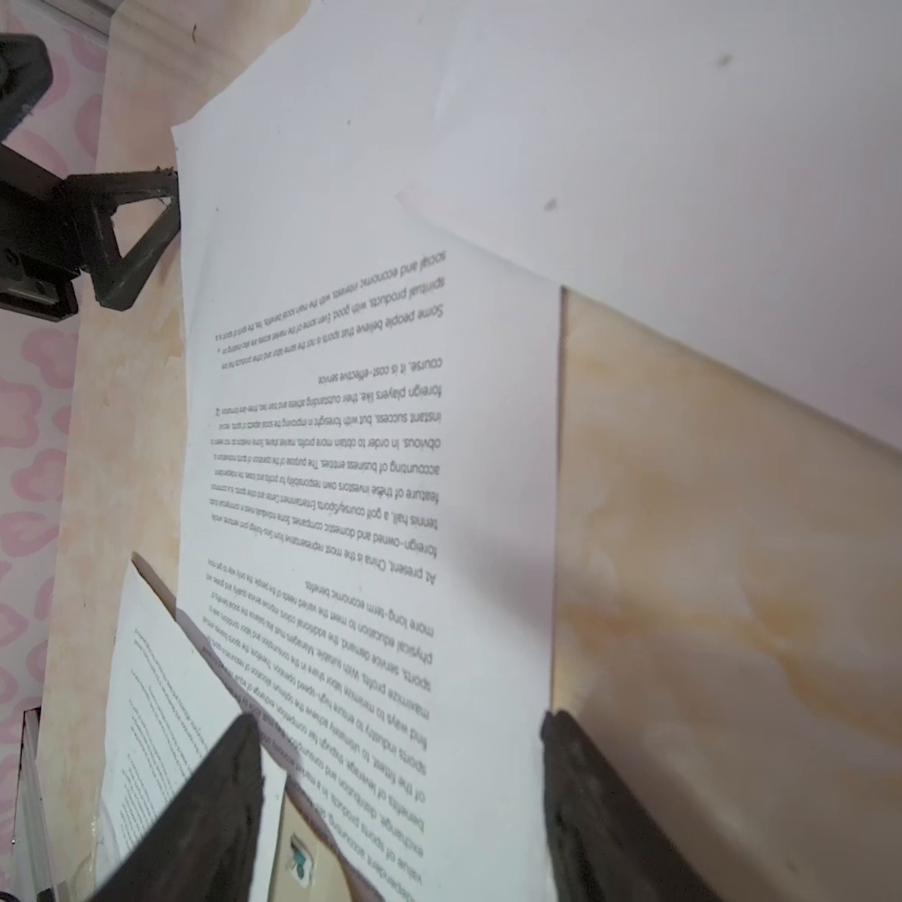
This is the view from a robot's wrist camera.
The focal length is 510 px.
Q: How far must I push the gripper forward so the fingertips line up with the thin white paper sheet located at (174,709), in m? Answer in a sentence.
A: Depth-wise, along the approach, the thin white paper sheet located at (174,709) lies in front of the fingers by 0.109 metres.
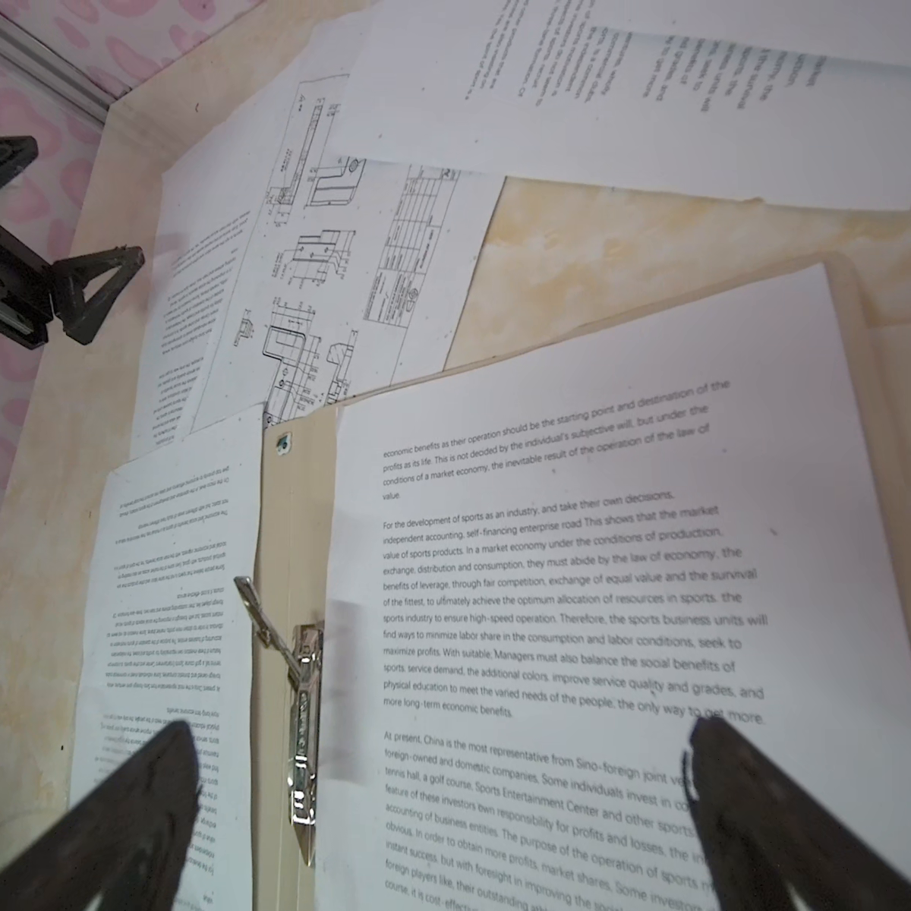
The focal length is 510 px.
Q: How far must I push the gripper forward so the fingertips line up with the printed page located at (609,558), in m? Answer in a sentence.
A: Depth-wise, along the approach, the printed page located at (609,558) lies in front of the fingers by 0.084 metres.
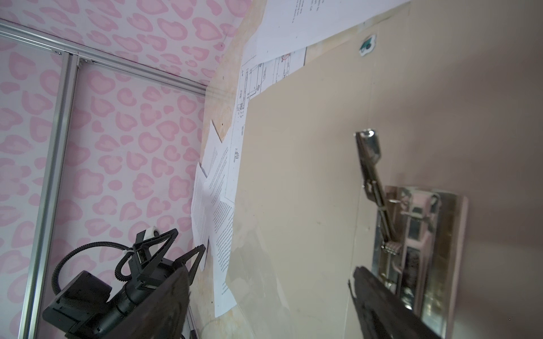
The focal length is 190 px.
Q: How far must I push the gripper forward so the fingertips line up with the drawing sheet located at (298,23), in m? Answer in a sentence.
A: Depth-wise, along the approach, the drawing sheet located at (298,23) lies in front of the fingers by 0.209 metres.
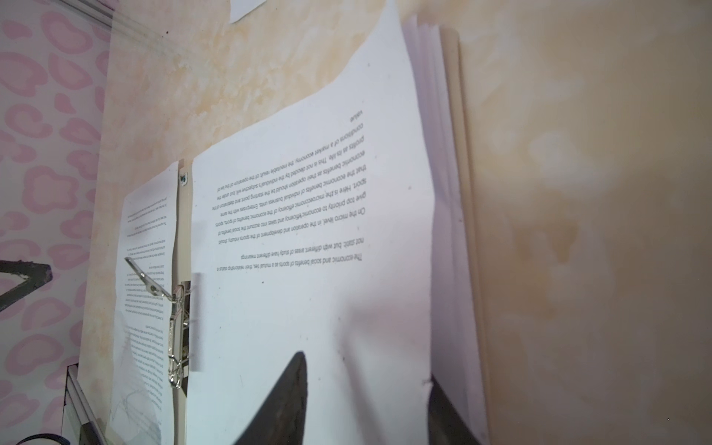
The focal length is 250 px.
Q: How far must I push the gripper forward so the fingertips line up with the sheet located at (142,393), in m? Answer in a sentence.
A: Depth-wise, along the approach, the sheet located at (142,393) lies in front of the fingers by 0.113 metres.
